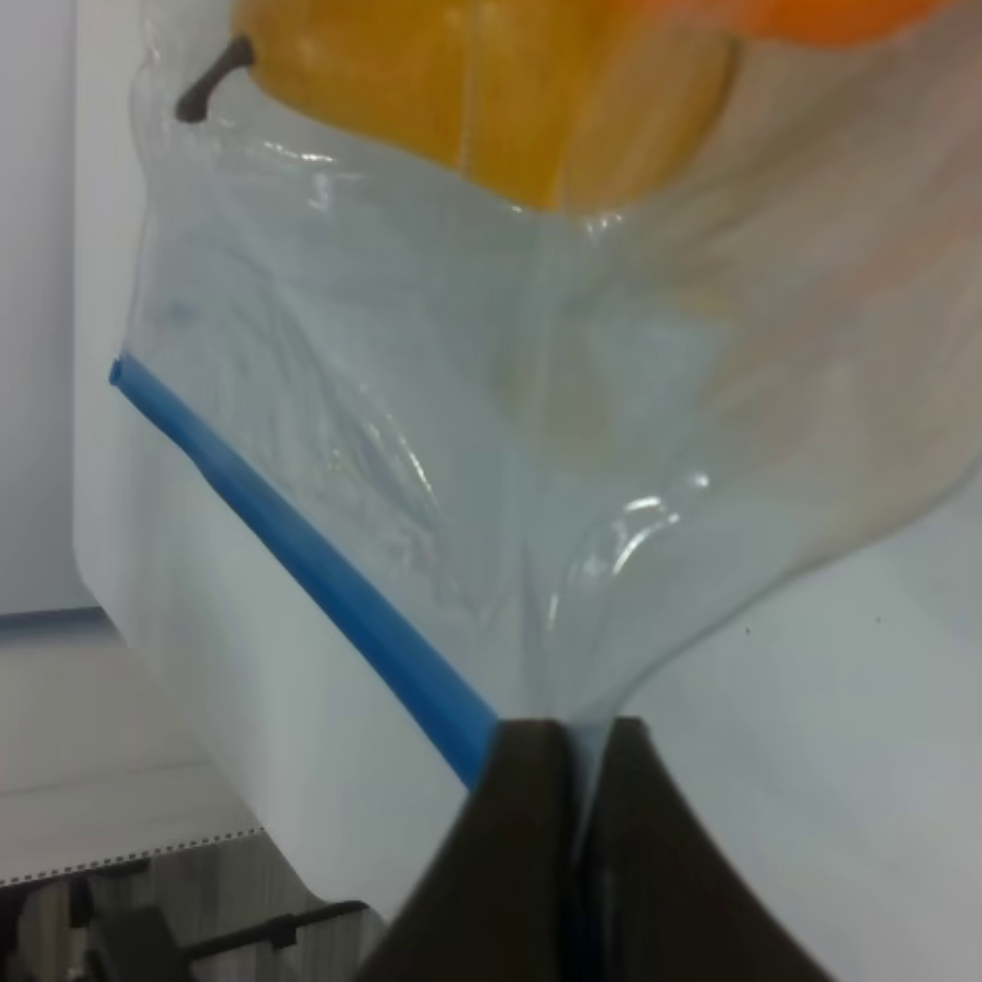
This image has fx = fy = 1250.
Q: What is the lateral distance, with direction, from the gripper tips to the blue strip at column 299, row 574 in meters? Tell me briefly.
A: 0.08 m to the left.
Q: How far forward along the gripper's pointing direction does the blue strip at column 299, row 574 sit relative to the gripper's fingertips in meters? Tell me briefly.
A: Looks like 0.31 m.
